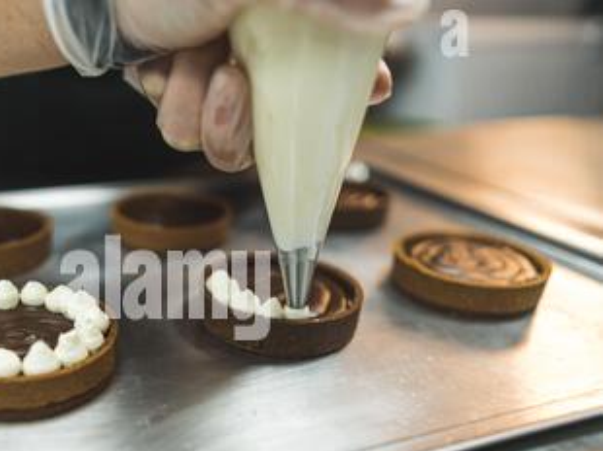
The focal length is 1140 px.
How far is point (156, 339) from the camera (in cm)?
53.5
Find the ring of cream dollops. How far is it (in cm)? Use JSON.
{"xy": [39, 350], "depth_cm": 47.5}
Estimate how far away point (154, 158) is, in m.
0.780
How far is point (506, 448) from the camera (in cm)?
46.1
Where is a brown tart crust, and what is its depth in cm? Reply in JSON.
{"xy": [22, 385], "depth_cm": 46.3}
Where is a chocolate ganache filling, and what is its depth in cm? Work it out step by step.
Position in the image: (475, 261)
Edges: (411, 249), (539, 275)
Apparent span = sqrt((539 - 411)^2 + (275 - 249)^2) = 131 px
True span ≈ 6.8 cm
Depth = focal length * true span / apparent span = 1140 * 6.8 / 131 = 59.2 cm
